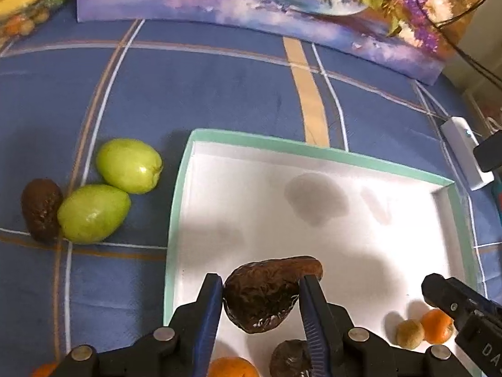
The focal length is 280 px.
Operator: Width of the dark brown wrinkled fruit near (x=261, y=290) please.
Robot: 0.029 m.
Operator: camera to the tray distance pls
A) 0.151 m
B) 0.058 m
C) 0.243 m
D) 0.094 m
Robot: C
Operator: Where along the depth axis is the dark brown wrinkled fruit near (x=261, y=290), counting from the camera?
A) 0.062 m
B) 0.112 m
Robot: B
